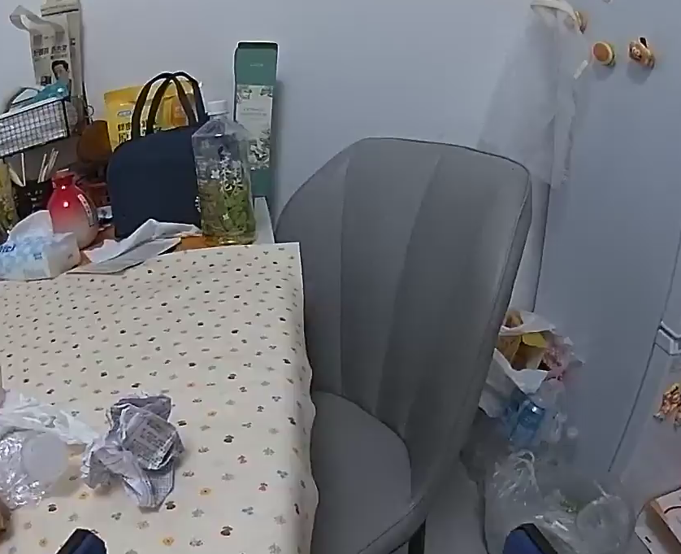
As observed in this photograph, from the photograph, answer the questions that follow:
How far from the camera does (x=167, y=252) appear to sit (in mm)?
773

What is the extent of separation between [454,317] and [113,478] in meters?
0.479

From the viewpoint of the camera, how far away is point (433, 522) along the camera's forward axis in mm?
1126

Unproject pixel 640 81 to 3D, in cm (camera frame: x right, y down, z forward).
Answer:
(61.3, -43.8, 84.5)

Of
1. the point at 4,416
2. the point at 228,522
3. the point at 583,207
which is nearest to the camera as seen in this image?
the point at 228,522

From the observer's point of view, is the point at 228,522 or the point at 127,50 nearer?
the point at 228,522

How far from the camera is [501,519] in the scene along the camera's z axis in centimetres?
97.5

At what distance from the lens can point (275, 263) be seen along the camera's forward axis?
0.699m

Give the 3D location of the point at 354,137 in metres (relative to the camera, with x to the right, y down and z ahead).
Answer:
(0.037, -0.340, 1.177)

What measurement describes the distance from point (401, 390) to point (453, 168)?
36.5 cm

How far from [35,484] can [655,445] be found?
1182 millimetres

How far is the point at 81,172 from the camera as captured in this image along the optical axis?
1029 mm

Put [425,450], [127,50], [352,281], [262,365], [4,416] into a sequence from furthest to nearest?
[127,50] > [352,281] > [425,450] > [262,365] > [4,416]

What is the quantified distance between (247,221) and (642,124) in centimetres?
81.0

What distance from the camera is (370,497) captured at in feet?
2.204

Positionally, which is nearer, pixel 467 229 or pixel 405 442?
pixel 467 229

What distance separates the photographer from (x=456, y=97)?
1.170 meters

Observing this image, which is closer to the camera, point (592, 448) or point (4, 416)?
point (4, 416)

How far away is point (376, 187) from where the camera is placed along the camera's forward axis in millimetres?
844

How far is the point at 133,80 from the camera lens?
41.10 inches

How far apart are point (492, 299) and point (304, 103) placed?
0.746m

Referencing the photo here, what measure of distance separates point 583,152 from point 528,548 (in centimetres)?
118.2

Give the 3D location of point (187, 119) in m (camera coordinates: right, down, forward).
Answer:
(-0.291, -0.323, 0.925)
